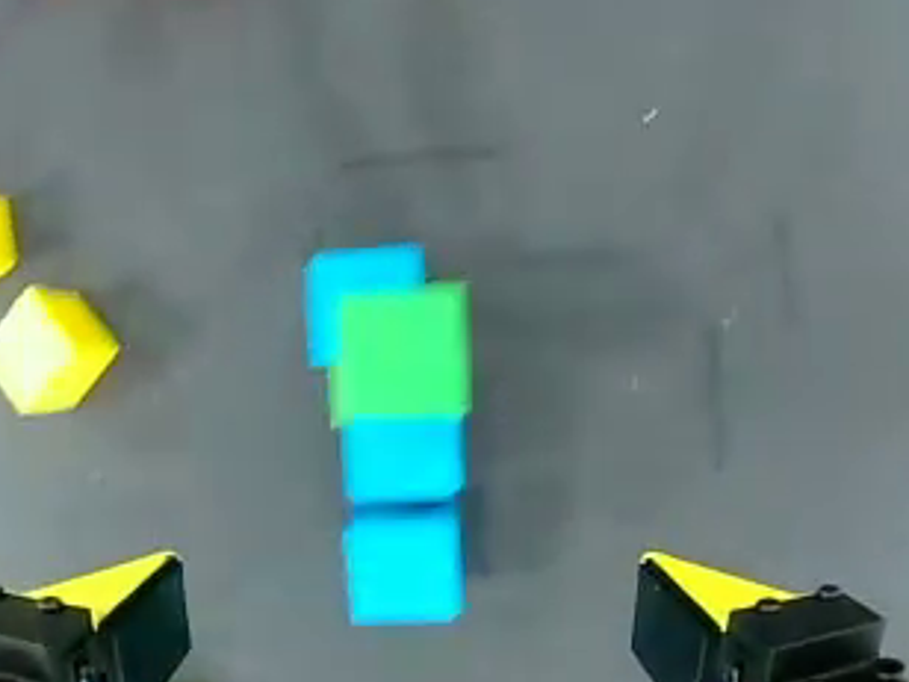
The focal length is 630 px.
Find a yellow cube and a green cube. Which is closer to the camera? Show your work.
Yellow cube: at (48, 349), depth ≈ 17.5 cm
Green cube: at (402, 364), depth ≈ 14.0 cm
Compare the depths: 14.0 < 17.5
Closer: green cube
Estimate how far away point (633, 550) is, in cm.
19.4
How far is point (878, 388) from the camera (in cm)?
18.9
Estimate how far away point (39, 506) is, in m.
0.205
